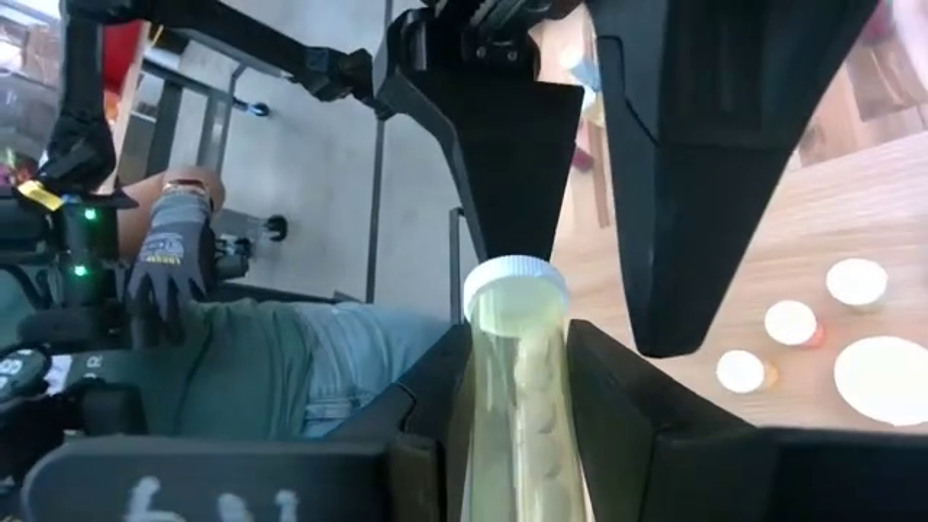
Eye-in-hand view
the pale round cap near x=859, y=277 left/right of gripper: right
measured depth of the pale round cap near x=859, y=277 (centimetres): 27
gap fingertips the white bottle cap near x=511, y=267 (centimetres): 2
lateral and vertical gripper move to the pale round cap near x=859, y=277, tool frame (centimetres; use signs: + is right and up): [22, -5]
